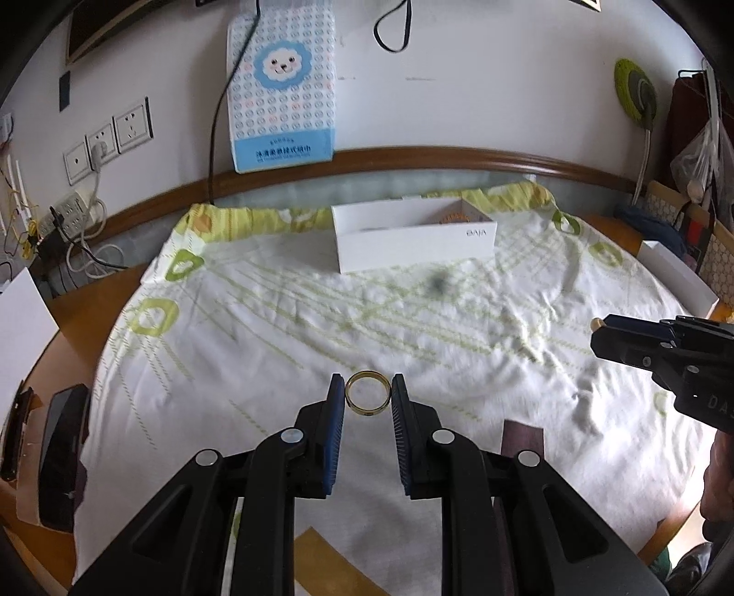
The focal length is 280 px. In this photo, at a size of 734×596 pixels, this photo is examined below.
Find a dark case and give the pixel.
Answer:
(62, 454)

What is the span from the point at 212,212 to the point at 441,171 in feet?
1.34

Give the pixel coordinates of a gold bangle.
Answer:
(368, 412)

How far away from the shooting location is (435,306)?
0.832ft

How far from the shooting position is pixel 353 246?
286 millimetres

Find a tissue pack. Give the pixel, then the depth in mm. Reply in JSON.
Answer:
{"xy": [281, 88], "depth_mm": 276}

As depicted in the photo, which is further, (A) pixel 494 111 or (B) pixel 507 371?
(A) pixel 494 111

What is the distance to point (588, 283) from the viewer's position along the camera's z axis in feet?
0.86

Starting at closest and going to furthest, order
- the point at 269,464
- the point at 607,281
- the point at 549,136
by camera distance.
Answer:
the point at 269,464
the point at 607,281
the point at 549,136

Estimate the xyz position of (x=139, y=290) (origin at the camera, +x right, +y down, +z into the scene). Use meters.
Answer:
(-0.284, -0.027, 0.265)

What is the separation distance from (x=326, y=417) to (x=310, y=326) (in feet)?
0.52

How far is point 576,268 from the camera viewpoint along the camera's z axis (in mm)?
286

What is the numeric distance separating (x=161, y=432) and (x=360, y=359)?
0.17 meters

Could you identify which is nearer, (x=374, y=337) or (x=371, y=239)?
(x=374, y=337)

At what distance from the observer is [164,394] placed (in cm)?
18.3

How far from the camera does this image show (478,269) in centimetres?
30.0

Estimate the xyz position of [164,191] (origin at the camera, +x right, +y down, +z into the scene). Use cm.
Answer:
(-37.7, -22.2, 38.7)

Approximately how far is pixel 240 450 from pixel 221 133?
466 mm

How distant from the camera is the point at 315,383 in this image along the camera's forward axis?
7.76 inches

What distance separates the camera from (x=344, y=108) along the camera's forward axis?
37.5 cm
